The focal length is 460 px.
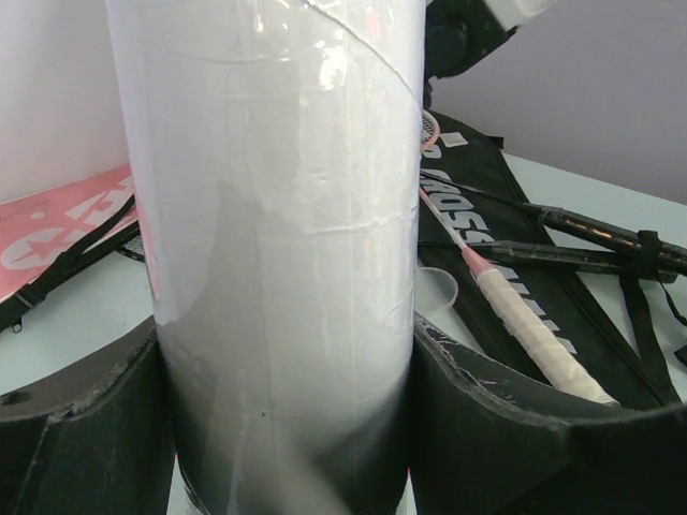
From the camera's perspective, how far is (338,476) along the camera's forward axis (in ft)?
0.307

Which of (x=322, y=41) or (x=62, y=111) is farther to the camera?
(x=62, y=111)

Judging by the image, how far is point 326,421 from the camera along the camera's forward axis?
0.089 metres

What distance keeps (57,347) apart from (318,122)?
437 millimetres

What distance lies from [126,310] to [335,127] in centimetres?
44.0

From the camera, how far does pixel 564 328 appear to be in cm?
44.3

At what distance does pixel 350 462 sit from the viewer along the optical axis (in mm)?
94

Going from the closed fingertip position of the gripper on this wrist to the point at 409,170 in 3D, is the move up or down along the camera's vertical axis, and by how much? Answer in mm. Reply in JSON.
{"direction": "up", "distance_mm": 35}

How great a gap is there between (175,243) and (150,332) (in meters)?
0.039

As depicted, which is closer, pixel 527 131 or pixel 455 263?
pixel 455 263

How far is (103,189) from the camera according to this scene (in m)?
0.618

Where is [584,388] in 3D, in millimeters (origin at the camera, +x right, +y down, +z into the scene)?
(174, 96, 351)

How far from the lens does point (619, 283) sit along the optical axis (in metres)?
0.498

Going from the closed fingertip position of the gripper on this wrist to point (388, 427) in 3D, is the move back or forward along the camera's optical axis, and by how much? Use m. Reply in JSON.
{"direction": "back", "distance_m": 0.049}

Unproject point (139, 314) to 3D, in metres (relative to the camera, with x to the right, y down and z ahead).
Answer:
(-0.205, 0.057, 0.443)

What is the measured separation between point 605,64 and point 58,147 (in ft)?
2.588

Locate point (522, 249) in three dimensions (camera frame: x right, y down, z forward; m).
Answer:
(0.191, -0.009, 0.516)

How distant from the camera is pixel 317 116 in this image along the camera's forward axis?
0.072m

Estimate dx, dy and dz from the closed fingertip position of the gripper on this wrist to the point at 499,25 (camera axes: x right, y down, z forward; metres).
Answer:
(0.130, -0.189, 0.201)

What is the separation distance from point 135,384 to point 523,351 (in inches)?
14.76

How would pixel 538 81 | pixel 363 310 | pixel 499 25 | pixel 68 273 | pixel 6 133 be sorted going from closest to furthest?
pixel 363 310 → pixel 499 25 → pixel 68 273 → pixel 6 133 → pixel 538 81

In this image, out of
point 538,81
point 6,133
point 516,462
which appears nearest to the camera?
point 516,462

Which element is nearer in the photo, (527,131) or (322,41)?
(322,41)

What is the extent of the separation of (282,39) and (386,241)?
0.127 feet

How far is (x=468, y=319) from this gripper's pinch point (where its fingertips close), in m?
0.326

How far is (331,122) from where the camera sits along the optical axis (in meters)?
0.073

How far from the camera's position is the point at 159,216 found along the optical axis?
81mm
